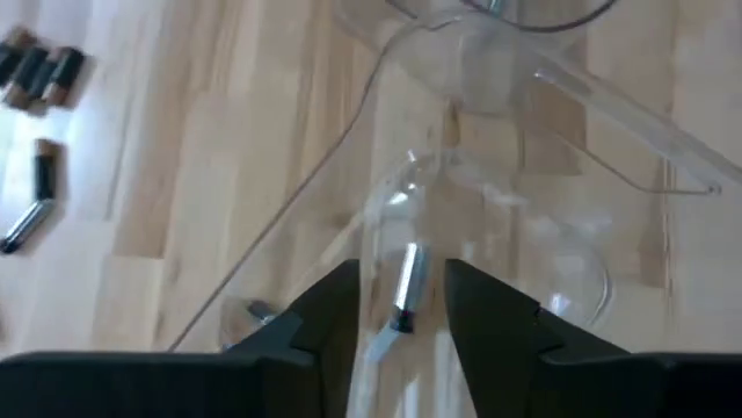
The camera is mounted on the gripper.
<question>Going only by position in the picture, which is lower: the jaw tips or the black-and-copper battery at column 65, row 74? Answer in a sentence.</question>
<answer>The jaw tips are lower in the picture.</answer>
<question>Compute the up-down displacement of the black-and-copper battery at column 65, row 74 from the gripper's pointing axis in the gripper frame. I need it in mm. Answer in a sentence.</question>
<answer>In the tool frame, the up-or-down offset from the tool line to the black-and-copper battery at column 65, row 74 is 57 mm up.</answer>
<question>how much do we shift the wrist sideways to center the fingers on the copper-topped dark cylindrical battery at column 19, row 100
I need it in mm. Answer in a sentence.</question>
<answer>The side offset from the fingertips to the copper-topped dark cylindrical battery at column 19, row 100 works out to 266 mm left.</answer>
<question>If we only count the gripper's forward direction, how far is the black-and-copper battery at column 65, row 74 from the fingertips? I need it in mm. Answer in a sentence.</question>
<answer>In the gripper's forward direction, the gap from the tips to the black-and-copper battery at column 65, row 74 measures 183 mm.</answer>
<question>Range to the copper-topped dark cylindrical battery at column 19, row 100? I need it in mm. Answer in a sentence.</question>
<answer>The camera sees the copper-topped dark cylindrical battery at column 19, row 100 at a depth of 268 mm.</answer>
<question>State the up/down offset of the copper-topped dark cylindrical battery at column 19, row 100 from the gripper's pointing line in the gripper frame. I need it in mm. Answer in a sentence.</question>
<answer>Measured in the wrist cam image, the copper-topped dark cylindrical battery at column 19, row 100's vertical distance from the end effector's aim line is 40 mm up.</answer>
